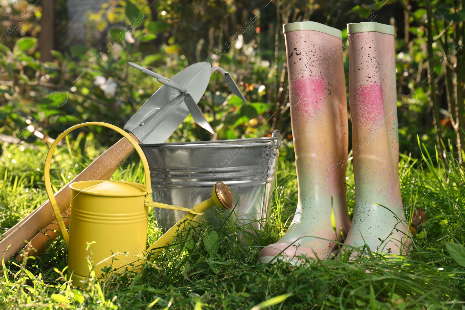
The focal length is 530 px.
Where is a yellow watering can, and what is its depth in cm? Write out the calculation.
Pixel: (116, 218)
Endpoints: (59, 226), (232, 200)
Size in the image = √((232 - 59)² + (226 - 200)²) = 175 px
Actual size ≈ 25.2 cm
Distance from the camera = focal length · actual size / size in the image = 530 · 25.2 / 175 = 76.3 cm
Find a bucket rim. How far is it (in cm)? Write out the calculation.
Pixel: (218, 143)
Endpoints: (140, 146), (278, 139)
Size in the image = √((278 - 140)² + (146 - 139)²) = 138 px
Actual size ≈ 22.0 cm
Distance from the camera = focal length · actual size / size in the image = 530 · 22.0 / 138 = 84.5 cm
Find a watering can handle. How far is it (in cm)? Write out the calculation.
Pixel: (48, 169)
Endpoints: (47, 194), (134, 139)
Size in the image = √((134 - 47)² + (194 - 139)²) = 103 px
Actual size ≈ 15.2 cm
Distance from the camera = focal length · actual size / size in the image = 530 · 15.2 / 103 = 78.2 cm
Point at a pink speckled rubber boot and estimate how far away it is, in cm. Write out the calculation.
Pixel: (316, 142)
Endpoints: (312, 257), (318, 23)
Size in the image = √((318 - 312)² + (257 - 23)²) = 234 px
Actual size ≈ 36.1 cm
Distance from the camera = focal length · actual size / size in the image = 530 · 36.1 / 234 = 81.8 cm
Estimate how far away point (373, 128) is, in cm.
79.8
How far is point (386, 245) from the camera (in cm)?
76.7
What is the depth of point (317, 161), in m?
0.816
